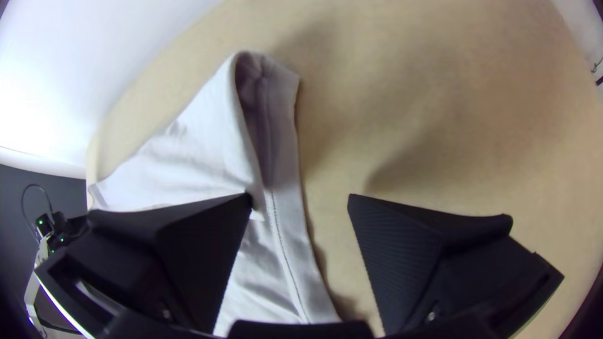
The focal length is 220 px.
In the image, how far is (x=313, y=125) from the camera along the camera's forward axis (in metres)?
0.143

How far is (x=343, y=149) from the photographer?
0.433ft

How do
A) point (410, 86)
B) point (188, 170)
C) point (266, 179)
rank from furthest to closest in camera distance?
point (188, 170)
point (266, 179)
point (410, 86)

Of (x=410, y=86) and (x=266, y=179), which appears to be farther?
(x=266, y=179)

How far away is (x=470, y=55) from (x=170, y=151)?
0.268 m

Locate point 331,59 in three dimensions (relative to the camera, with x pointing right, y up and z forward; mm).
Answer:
(22, 60, 145)

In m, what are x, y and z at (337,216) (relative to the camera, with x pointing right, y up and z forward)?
(0.023, -0.045, 0.126)

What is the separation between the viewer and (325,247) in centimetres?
12.6

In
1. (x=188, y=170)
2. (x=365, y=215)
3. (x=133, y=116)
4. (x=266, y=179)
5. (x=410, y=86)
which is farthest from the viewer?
(x=133, y=116)

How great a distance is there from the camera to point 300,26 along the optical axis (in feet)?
0.531

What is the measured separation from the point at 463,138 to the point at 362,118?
6.6cm

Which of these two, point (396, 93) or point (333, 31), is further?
point (333, 31)

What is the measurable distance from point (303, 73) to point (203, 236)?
12.6cm

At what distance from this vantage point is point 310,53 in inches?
6.04

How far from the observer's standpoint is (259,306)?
0.135m

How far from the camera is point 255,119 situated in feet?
0.484

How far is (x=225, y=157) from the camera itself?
14.7cm

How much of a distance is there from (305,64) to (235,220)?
0.385 feet

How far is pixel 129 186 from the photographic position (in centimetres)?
23.2

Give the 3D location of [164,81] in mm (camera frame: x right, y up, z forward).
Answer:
(-189, 86, 247)

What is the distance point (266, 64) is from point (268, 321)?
0.203m

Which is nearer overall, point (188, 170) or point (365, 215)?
point (365, 215)

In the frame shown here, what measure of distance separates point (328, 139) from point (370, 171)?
3.3 cm
